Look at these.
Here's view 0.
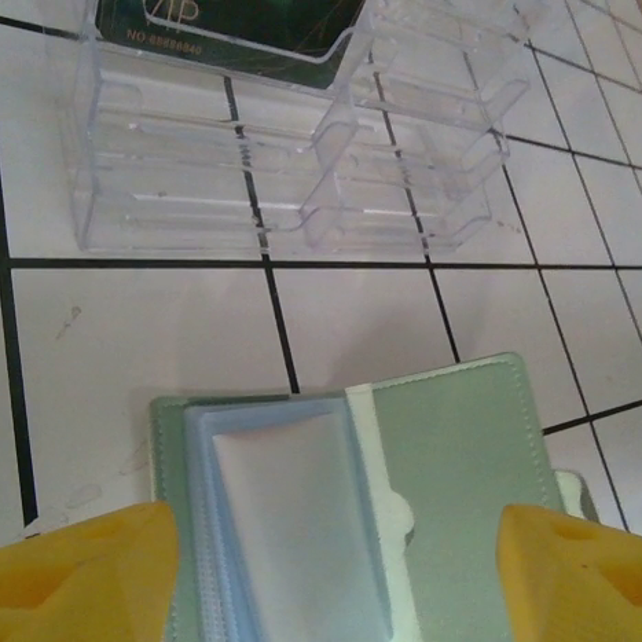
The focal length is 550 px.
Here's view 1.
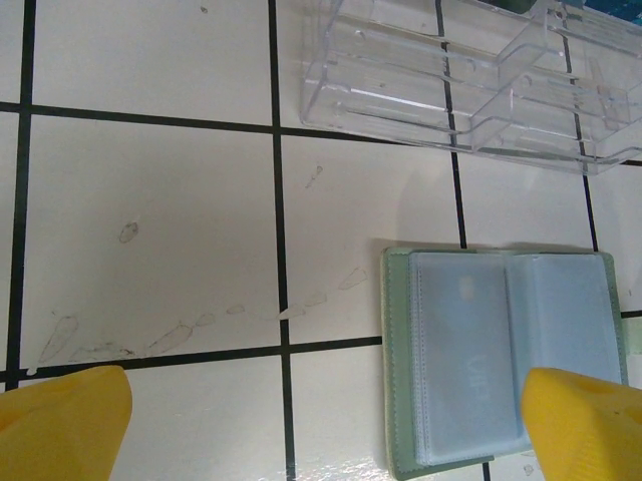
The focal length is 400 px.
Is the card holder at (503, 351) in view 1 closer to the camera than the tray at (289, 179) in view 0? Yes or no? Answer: yes
